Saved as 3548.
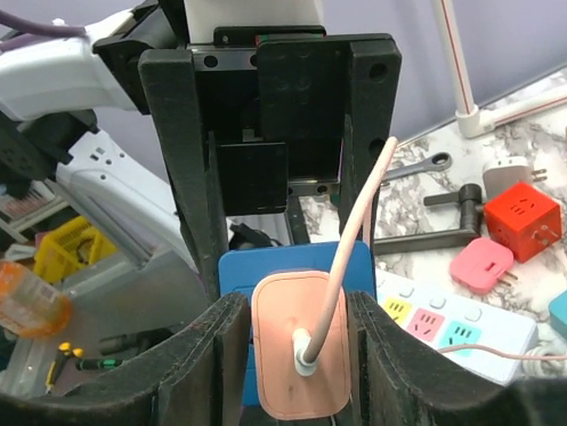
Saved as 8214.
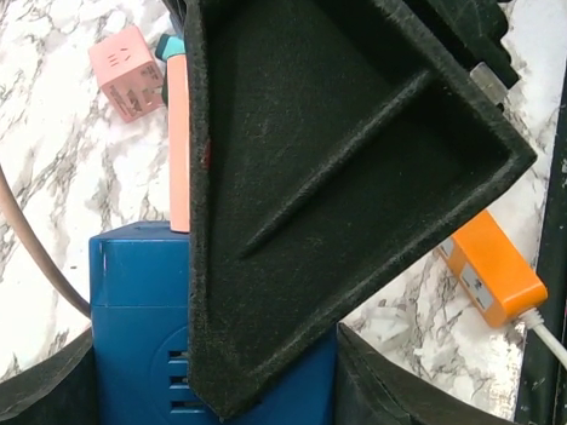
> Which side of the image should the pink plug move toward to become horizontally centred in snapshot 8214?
Right
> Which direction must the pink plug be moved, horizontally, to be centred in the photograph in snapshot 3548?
Left
